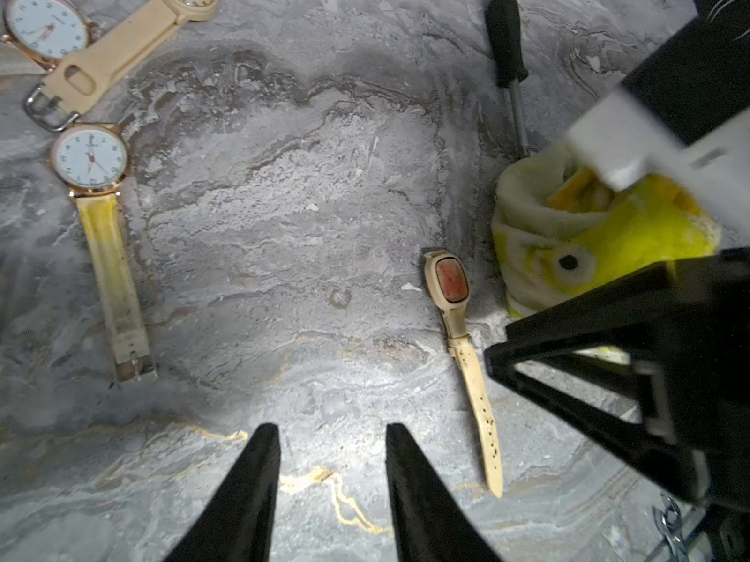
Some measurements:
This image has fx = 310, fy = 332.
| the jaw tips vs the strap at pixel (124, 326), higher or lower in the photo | lower |
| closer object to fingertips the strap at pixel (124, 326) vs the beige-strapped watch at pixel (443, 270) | the strap |
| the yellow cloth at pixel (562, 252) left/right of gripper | right |
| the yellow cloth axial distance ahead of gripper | 11.5 cm |
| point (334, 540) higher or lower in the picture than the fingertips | lower |
